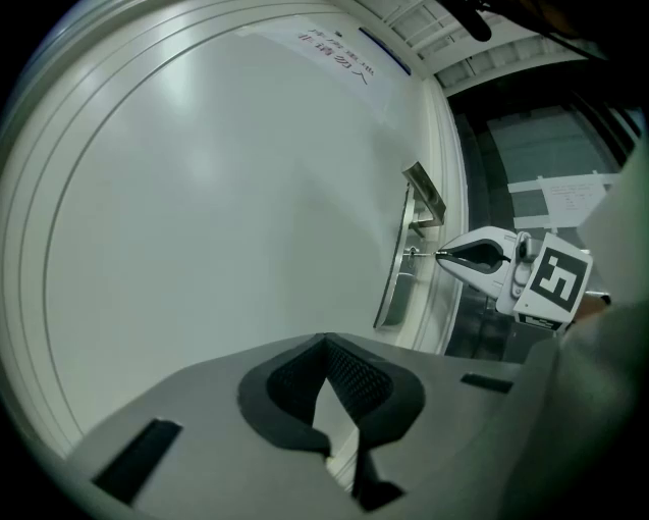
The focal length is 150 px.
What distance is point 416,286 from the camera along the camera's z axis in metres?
0.262

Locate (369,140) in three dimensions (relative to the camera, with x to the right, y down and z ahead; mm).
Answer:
(73, -195, 208)

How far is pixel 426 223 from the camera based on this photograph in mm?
237

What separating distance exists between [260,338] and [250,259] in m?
0.080

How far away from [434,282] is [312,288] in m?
0.245

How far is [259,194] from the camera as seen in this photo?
13.5 cm

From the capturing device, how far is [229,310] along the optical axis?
0.125m

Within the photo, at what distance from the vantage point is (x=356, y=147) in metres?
0.194

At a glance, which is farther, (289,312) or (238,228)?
(289,312)

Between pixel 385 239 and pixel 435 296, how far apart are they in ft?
0.539

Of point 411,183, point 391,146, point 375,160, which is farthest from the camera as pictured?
point 391,146

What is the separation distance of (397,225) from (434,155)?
11.91 inches

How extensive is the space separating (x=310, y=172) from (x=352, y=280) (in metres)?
0.140

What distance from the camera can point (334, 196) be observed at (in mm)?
177

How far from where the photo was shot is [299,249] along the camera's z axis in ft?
0.517

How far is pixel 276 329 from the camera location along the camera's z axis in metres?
0.148

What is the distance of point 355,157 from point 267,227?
0.523ft

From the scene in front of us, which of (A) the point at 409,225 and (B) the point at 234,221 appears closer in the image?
(B) the point at 234,221

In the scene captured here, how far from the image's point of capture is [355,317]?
0.200m

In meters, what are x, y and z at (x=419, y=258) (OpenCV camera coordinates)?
(0.177, -0.003, 0.261)

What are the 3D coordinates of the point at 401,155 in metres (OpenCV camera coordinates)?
(0.155, -0.209, 0.253)

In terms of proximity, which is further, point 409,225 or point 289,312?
point 409,225

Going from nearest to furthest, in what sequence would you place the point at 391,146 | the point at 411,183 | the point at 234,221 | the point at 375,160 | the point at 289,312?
the point at 234,221 → the point at 289,312 → the point at 411,183 → the point at 375,160 → the point at 391,146
